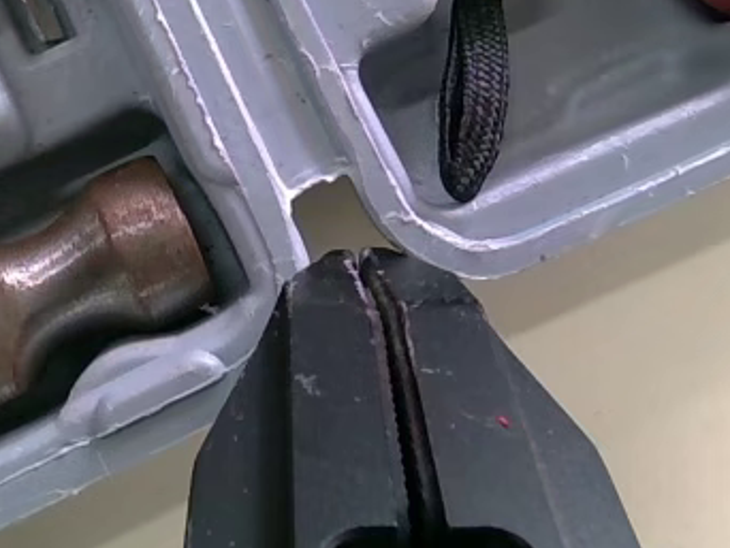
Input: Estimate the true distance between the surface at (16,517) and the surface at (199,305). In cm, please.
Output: 3.2cm
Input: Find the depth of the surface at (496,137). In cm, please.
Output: 10.6cm
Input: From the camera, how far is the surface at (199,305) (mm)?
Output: 98mm
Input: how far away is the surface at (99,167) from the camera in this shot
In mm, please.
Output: 103mm
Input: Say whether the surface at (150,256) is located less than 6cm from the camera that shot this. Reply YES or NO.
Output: NO
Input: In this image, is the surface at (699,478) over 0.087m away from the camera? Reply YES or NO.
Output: YES
